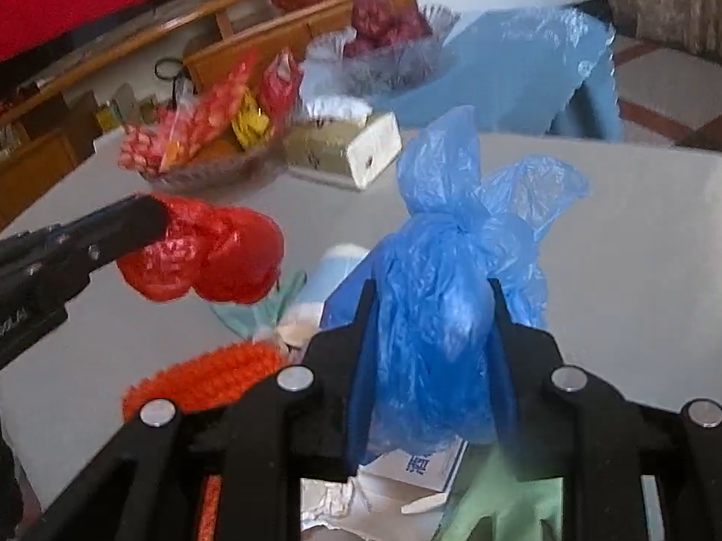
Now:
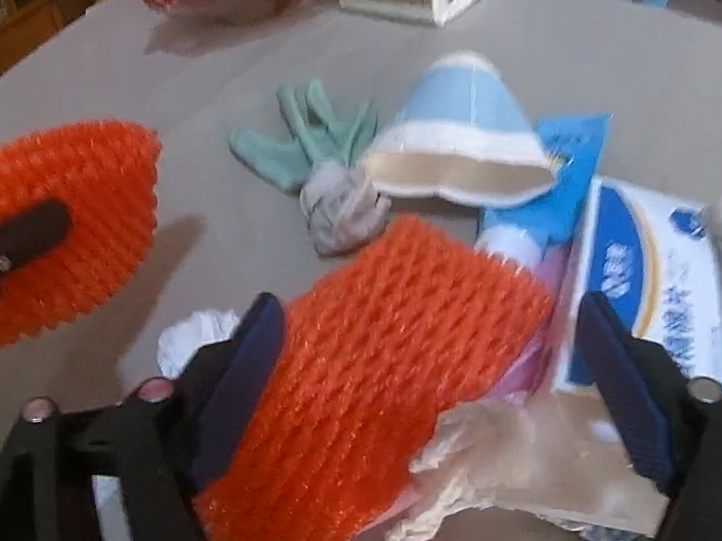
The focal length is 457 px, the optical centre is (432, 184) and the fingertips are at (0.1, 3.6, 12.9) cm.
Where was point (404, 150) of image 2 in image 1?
[300, 321]
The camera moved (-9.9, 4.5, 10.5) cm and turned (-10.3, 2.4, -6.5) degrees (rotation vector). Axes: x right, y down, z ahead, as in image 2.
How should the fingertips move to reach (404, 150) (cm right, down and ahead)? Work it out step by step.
In image 1: (300, 321)
Lens distortion: too large to triangulate
Depth by eye ≈ 19.6 cm
Right of the camera = (x − centre x) × depth ÷ focal length = (404 − 432) × 19.6 ÷ 457 = -1.2 cm
Down from the camera = (y − centre y) × depth ÷ focal length = (150 − 184) × 19.6 ÷ 457 = -1.5 cm
Offset = (right, down, depth) − fingertips = (-1.2, -1.5, 19.6) − (0.1, 3.6, 12.9) = (-1.3, -5.1, 6.7) cm
Would the fingertips close on that exact spot? no
